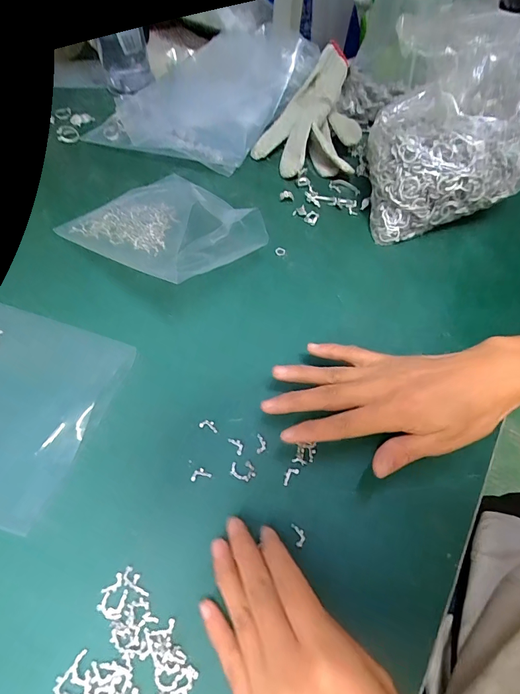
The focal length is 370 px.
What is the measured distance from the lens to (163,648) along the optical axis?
0.21m

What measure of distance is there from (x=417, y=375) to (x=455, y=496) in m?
0.09

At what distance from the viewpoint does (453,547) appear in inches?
9.78

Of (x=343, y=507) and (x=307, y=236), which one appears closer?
(x=343, y=507)

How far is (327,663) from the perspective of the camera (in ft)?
0.53

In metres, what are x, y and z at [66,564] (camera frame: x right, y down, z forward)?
(-0.119, 0.134, 0.230)

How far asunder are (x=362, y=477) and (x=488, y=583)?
0.15 metres

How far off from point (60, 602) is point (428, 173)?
44.4 centimetres

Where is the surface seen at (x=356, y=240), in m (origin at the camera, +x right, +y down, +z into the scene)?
(0.103, -0.114, 0.398)

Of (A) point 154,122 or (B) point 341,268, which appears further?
(A) point 154,122

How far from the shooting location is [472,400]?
0.24 meters

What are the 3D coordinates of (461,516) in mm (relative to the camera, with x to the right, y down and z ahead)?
(140, 118, 260)

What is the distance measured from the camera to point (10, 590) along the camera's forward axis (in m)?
0.22

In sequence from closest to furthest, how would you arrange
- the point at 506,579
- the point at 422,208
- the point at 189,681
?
the point at 189,681 → the point at 506,579 → the point at 422,208

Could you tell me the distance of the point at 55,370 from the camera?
0.973ft

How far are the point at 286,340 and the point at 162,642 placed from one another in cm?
22.6

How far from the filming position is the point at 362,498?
260 mm

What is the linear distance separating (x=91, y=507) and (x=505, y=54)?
0.51 metres

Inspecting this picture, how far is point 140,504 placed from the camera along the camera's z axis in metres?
0.25

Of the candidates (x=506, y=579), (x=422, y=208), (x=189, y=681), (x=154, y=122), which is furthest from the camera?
(x=154, y=122)

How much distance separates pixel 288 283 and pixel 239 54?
33.7cm

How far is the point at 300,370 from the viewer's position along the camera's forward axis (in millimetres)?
277

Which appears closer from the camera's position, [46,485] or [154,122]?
[46,485]
